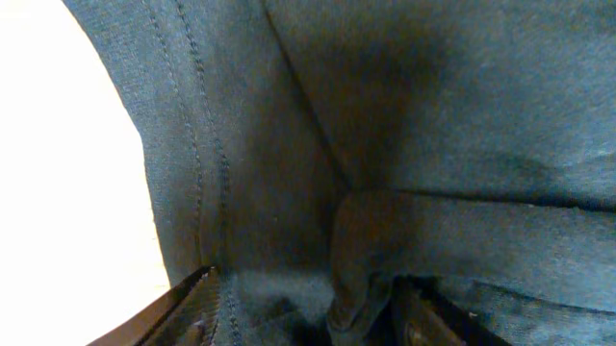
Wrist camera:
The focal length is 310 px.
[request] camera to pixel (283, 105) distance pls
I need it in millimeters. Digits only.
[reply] 85
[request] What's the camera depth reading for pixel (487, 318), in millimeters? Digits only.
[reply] 83
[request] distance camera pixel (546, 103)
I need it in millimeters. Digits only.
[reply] 69
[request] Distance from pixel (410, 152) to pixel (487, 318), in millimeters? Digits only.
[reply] 50
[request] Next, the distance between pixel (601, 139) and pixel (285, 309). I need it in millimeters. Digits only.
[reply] 95
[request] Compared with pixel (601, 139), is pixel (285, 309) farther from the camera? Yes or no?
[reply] yes
